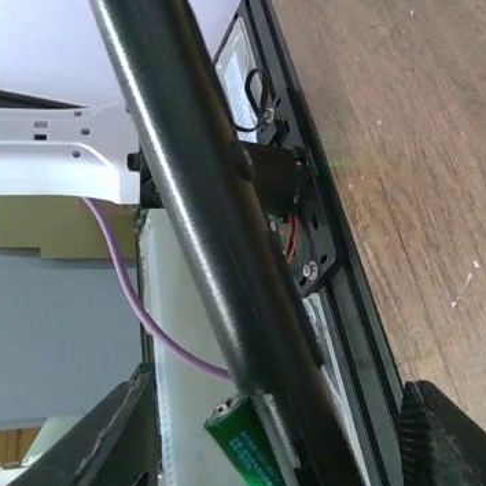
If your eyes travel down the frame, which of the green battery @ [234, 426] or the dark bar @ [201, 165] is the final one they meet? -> The green battery.
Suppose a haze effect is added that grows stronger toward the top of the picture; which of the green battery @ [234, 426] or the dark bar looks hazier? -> The dark bar.
